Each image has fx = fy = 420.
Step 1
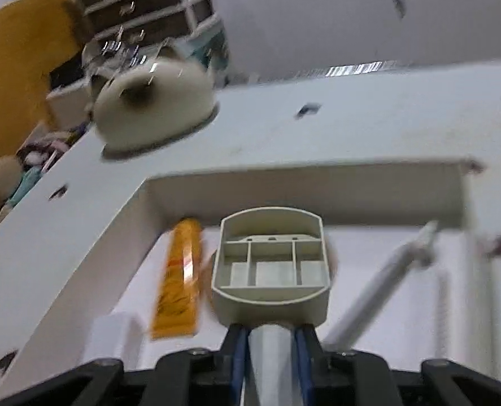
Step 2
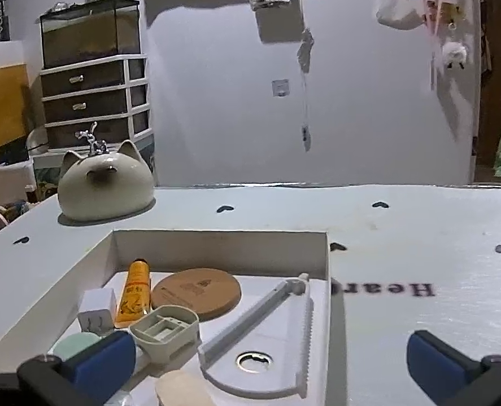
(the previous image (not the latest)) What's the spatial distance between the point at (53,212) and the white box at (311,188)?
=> The point at (53,212) and the white box at (311,188) sit about 0.355m from each other.
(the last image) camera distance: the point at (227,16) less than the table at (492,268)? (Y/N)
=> N
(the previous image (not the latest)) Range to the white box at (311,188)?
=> In camera coordinates, the white box at (311,188) has a depth of 0.318m.
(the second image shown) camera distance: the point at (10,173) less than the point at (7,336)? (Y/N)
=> N
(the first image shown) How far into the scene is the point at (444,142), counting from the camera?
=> The point at (444,142) is at a depth of 0.371m.
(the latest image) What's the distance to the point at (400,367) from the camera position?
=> The distance between the lens and the point at (400,367) is 0.317m.
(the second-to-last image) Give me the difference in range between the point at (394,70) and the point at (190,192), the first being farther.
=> With the point at (190,192) set to zero depth, the point at (394,70) sits at 0.163m.
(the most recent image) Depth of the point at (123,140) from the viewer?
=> The point at (123,140) lies at roughly 1.291m from the camera.
